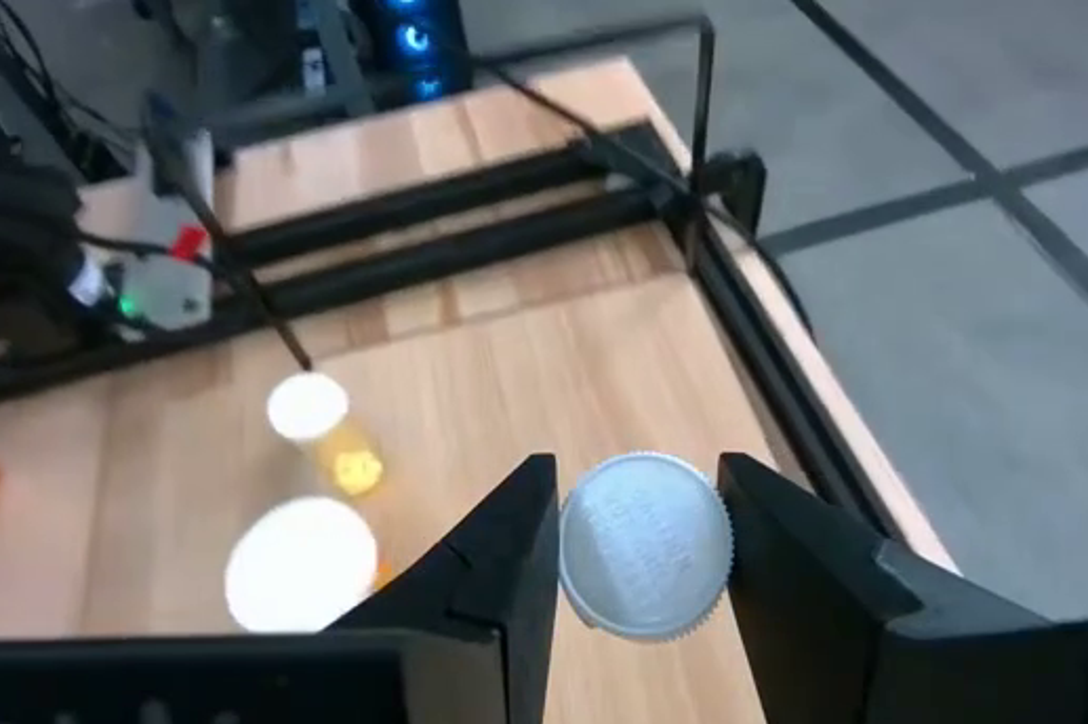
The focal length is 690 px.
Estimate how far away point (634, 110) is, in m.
0.51
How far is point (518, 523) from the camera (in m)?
0.08
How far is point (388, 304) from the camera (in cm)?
41.7
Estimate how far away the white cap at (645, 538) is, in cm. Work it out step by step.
Actual size ≈ 2.7 cm
Opposite edges: (645, 451), (645, 640)
Size in pixels = 640 - 451 = 189 px
Distance = focal length × actual size / size in pixels = 690 × 2.7 / 189 = 9.9 cm
